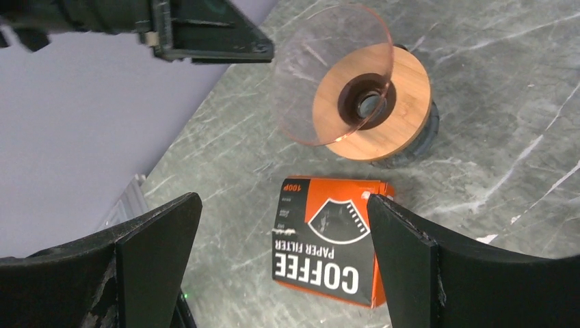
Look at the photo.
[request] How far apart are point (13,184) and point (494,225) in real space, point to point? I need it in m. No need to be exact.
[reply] Around 0.75 metres.
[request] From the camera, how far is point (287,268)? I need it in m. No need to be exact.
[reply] 0.37 metres from the camera.
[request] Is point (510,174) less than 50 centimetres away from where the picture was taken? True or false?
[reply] true
